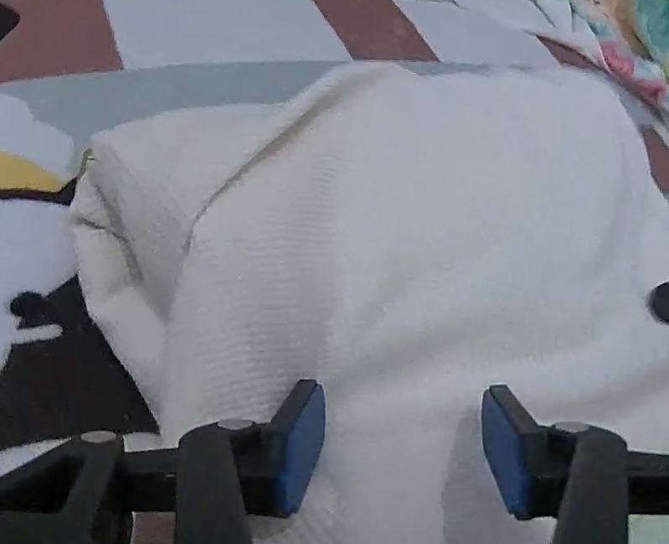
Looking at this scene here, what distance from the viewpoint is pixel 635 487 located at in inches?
3.38

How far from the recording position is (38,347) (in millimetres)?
199

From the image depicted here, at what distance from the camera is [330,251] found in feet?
0.47

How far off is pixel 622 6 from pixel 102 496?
0.63 meters

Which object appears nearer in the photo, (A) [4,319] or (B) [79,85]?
(A) [4,319]

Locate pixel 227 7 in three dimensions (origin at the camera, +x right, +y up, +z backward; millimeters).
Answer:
(-65, 153, -338)

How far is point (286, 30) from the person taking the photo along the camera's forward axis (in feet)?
1.13

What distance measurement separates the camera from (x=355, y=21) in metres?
0.38

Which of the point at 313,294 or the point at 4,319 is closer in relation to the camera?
the point at 313,294

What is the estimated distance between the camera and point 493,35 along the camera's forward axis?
438 mm

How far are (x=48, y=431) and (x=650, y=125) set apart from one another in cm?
48.5

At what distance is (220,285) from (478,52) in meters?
0.34

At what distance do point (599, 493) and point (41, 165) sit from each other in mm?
237

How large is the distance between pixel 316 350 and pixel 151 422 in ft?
0.29

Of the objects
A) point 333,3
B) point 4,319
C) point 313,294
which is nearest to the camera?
point 313,294

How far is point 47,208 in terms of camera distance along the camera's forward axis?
0.749ft

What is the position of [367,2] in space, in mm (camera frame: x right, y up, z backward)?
(20, 183, -398)

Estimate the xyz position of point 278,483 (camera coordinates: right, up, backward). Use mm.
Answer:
(-10, -34, -97)

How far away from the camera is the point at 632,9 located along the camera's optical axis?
524mm

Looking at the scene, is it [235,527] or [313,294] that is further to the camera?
[313,294]

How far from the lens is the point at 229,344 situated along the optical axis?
0.14 meters

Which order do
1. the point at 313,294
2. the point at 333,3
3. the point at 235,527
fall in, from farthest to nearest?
the point at 333,3, the point at 313,294, the point at 235,527

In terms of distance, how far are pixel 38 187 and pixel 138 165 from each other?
3.76 inches
